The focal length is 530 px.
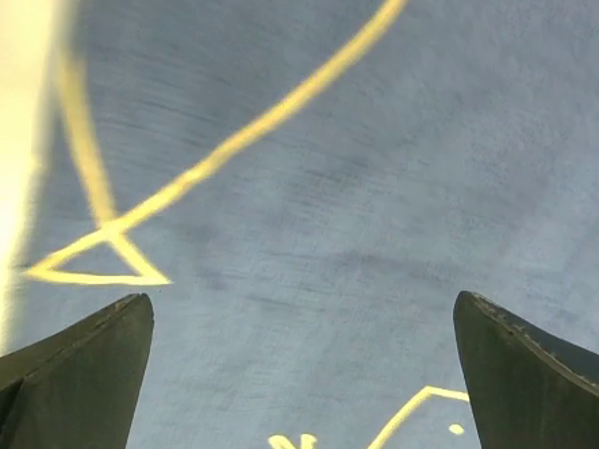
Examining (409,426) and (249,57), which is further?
(409,426)

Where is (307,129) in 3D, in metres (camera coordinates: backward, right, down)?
(-0.207, 0.003, -0.037)

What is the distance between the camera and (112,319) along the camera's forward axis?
0.392ft

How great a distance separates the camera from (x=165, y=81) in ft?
0.597

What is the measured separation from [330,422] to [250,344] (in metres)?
0.079

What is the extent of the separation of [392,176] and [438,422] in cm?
17.4

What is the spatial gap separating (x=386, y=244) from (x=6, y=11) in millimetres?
170

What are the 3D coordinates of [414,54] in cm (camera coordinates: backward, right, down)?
(-20.6, 4.4, -6.6)

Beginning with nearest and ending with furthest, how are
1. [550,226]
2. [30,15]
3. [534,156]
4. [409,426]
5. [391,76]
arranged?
[30,15] → [391,76] → [534,156] → [550,226] → [409,426]

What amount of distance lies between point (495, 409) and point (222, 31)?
0.467 ft

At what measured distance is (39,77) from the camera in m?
0.170

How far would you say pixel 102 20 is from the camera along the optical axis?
0.167 metres

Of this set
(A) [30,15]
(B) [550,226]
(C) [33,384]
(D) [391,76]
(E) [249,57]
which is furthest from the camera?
(B) [550,226]

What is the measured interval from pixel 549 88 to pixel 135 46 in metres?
0.174

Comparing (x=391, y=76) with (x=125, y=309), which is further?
(x=391, y=76)

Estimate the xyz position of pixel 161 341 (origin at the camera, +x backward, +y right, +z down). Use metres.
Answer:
(-0.230, -0.061, 0.051)

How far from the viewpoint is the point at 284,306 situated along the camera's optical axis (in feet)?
0.794

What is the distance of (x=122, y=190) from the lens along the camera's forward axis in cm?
19.4

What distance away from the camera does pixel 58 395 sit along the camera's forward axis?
0.306 ft

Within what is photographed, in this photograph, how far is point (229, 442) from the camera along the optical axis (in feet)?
0.892

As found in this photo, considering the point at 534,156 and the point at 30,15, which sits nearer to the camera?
the point at 30,15

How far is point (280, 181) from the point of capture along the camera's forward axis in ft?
0.700

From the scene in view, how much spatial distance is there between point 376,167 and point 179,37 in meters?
0.094
